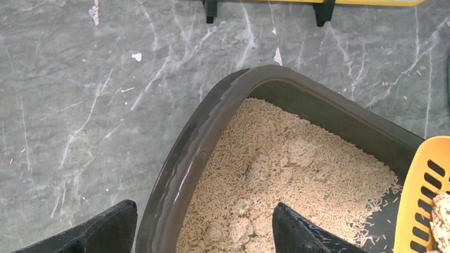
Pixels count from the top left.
distance left right from fingers to the litter box at (271,83)?
Answer: From here, 5.6 centimetres to the right.
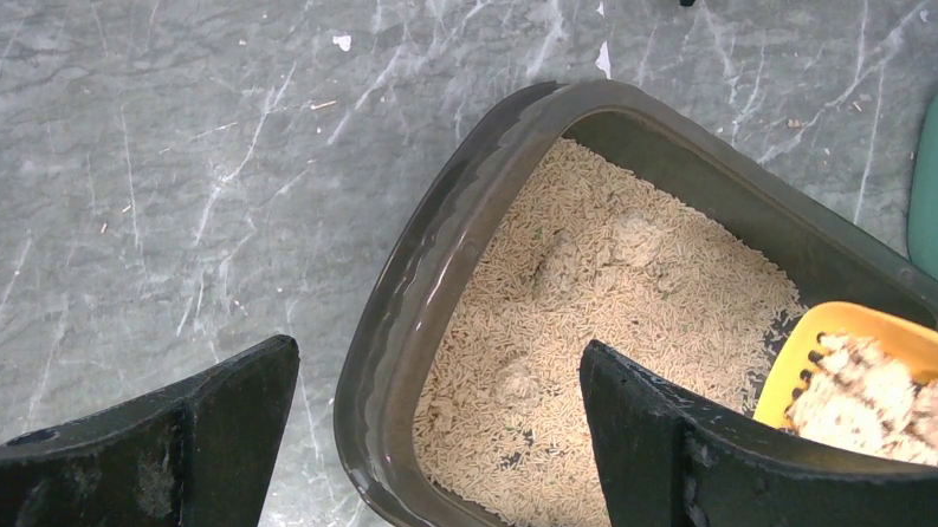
distance left right from fingers to the yellow scoop at (919,345)?
Answer: From here, 18.1 centimetres to the right.
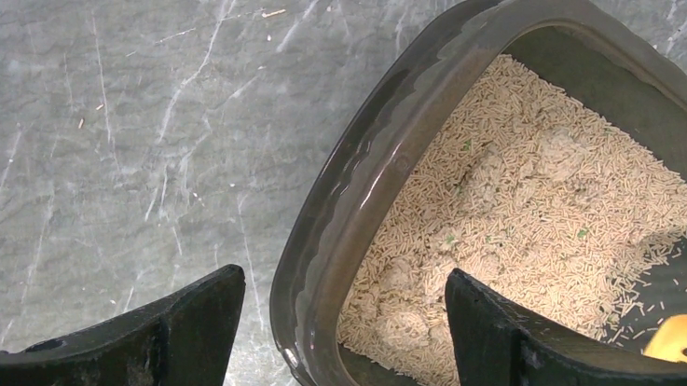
distance left right from fingers to the litter box at (572,44)?
Answer: From here, 11.0 centimetres to the right.
